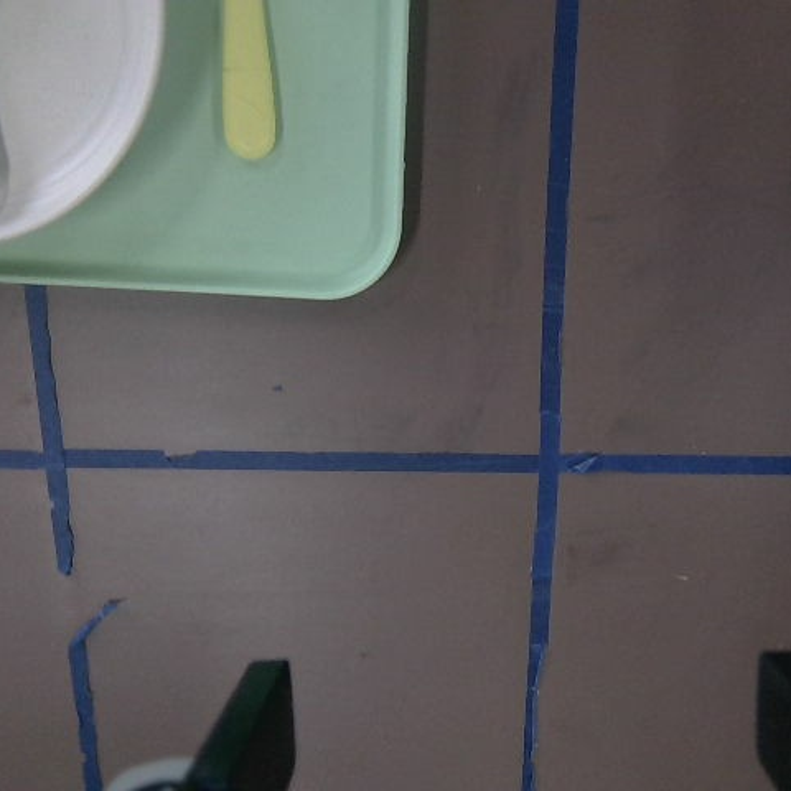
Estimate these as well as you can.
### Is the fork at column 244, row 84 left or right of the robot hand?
The fork at column 244, row 84? left.

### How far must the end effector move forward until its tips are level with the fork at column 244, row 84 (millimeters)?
192 millimeters from the fingertips.

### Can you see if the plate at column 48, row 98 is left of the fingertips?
yep

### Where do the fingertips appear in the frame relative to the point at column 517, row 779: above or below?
The fingertips appear above the point at column 517, row 779 in the frame.

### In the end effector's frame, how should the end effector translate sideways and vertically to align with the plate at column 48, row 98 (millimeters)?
You'd move 194 millimeters to the left and 170 millimeters up.

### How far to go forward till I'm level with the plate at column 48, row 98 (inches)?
7.4 inches along the approach axis.

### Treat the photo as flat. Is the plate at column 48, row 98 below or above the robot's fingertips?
In the photo, the plate at column 48, row 98 is above the robot's fingertips.

